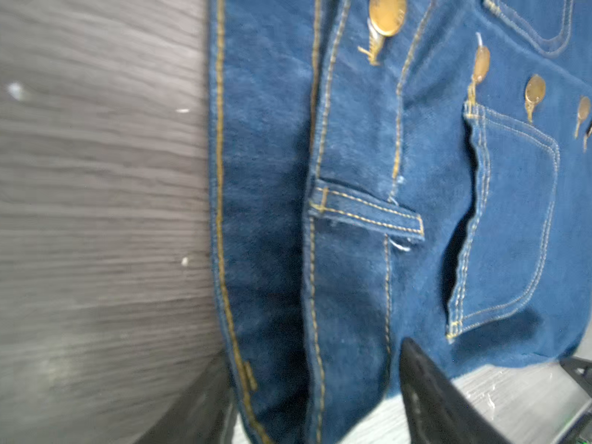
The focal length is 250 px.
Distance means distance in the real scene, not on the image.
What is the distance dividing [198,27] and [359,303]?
102mm

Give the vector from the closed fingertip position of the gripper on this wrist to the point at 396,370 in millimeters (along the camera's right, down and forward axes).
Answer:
(34, 10, 5)

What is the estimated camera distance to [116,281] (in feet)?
0.265

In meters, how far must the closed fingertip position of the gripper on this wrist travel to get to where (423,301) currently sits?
0.068

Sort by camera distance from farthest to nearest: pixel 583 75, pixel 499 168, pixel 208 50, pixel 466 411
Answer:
pixel 583 75, pixel 499 168, pixel 208 50, pixel 466 411

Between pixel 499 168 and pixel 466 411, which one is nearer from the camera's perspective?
pixel 466 411

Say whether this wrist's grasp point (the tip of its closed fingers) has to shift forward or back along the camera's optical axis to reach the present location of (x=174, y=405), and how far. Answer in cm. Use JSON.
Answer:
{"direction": "back", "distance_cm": 2.8}

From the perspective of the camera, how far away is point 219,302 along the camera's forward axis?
0.289 ft

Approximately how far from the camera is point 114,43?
73mm

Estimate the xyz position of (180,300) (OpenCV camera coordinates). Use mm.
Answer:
(-39, 25, 89)

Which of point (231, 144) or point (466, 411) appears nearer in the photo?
point (466, 411)

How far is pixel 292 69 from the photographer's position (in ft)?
0.270

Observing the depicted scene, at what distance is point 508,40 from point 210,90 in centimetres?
16.6

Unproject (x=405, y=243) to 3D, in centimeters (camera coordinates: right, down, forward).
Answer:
(5.0, 0.9, 10.8)

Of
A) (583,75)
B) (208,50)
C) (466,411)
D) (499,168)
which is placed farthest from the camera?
(583,75)

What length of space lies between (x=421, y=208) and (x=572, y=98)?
197 millimetres

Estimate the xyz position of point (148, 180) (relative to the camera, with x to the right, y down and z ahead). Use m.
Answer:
(-0.045, -0.012, 0.081)

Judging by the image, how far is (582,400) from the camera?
1.233 ft

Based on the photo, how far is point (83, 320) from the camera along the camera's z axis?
0.259ft

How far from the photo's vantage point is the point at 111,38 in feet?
0.237

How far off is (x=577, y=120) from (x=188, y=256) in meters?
0.309

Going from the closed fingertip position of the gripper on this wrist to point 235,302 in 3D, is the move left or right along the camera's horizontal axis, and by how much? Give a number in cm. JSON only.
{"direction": "left", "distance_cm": 2.8}

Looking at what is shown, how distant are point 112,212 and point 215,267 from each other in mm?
33

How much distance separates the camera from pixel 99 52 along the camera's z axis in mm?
72

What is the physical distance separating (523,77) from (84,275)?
23.4 centimetres

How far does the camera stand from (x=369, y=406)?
0.093 m

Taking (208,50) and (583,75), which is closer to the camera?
(208,50)
